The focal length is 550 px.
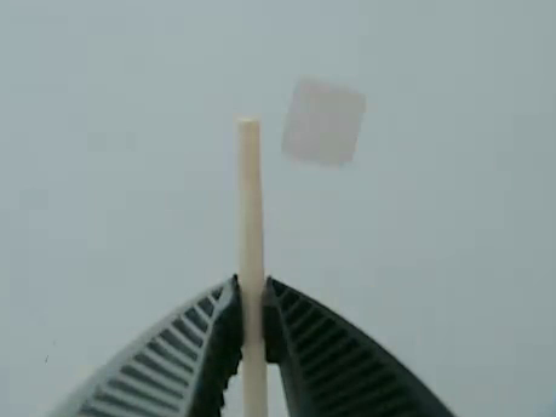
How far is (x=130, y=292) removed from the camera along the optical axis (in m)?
0.399

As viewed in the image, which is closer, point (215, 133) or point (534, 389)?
point (215, 133)

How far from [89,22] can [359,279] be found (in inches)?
10.49

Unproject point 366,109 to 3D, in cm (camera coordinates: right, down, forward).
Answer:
(6.4, -7.1, 38.9)

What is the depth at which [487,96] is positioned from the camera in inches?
15.90

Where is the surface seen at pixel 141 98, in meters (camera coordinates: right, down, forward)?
(-0.088, -0.071, 0.355)

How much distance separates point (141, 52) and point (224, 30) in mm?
55

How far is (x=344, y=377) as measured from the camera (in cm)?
9.7

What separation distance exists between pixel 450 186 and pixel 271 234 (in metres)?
0.144

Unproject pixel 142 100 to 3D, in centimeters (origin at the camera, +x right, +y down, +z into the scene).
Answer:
(-8.7, -7.0, 35.5)

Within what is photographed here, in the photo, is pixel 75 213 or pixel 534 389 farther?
pixel 534 389

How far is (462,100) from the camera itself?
40.1 cm

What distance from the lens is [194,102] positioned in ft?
1.189

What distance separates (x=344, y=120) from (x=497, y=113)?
0.399 feet

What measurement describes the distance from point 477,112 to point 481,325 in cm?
18.9

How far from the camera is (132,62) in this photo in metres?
0.347

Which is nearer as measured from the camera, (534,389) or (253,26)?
(253,26)

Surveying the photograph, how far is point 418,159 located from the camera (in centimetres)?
40.9

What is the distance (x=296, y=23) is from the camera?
1.181 feet

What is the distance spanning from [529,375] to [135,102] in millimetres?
420

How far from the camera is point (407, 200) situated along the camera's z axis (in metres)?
0.420
